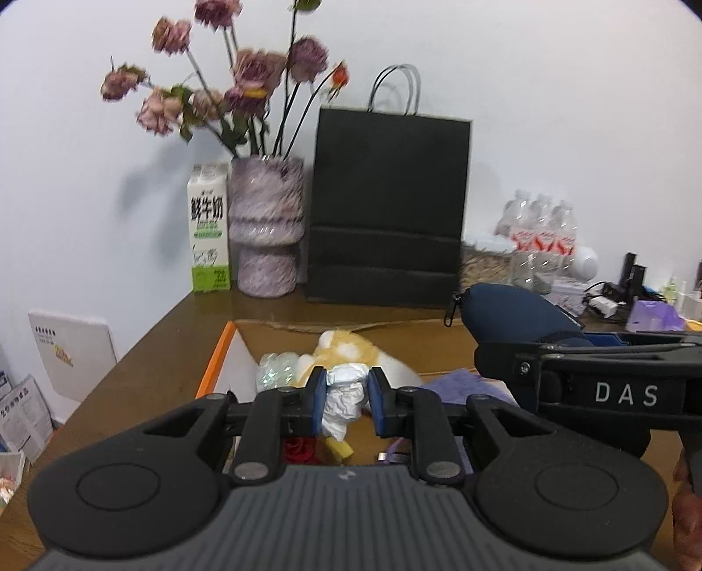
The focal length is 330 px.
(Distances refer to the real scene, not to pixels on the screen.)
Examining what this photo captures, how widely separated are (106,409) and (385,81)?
0.679 meters

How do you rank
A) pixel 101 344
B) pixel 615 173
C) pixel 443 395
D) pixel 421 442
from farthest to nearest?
pixel 101 344 → pixel 615 173 → pixel 443 395 → pixel 421 442

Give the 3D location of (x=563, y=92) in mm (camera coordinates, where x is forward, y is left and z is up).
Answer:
(513, -484, 452)

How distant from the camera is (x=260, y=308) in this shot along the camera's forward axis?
1.740 feet

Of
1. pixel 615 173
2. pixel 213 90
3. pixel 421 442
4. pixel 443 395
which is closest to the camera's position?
pixel 421 442

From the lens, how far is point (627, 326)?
19.43 inches

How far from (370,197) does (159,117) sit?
0.354 m

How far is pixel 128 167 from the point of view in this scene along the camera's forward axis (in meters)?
0.587

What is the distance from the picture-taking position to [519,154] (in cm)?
57.7

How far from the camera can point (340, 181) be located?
0.507 m

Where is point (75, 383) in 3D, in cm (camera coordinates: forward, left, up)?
(79.2, 92.1, -30.1)

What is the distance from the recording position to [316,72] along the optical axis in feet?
1.285

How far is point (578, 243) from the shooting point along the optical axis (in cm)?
64.2

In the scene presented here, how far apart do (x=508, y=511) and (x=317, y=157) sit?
52.5 centimetres

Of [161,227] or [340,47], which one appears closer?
[340,47]

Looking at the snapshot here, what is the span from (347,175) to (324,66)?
18.0cm

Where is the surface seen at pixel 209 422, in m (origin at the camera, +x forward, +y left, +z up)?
(0.078, 0.037, -0.034)

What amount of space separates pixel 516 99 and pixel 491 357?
0.644 meters

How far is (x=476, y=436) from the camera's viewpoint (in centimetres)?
8.1

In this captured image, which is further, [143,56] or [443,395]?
[143,56]

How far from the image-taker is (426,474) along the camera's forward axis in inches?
2.27

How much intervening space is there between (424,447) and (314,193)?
0.492 m

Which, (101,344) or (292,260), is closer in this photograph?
(292,260)
